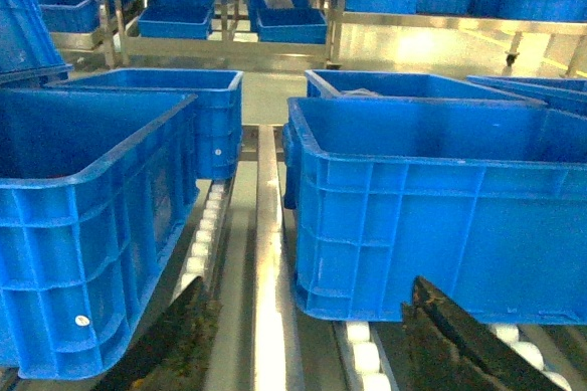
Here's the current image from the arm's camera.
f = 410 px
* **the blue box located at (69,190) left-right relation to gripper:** Left
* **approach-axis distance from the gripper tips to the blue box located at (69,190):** 15 cm
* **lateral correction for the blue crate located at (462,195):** Right
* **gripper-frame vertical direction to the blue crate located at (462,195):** Down
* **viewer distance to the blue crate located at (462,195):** 33 cm
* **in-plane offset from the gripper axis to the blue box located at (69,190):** Left by 14 cm / down by 5 cm
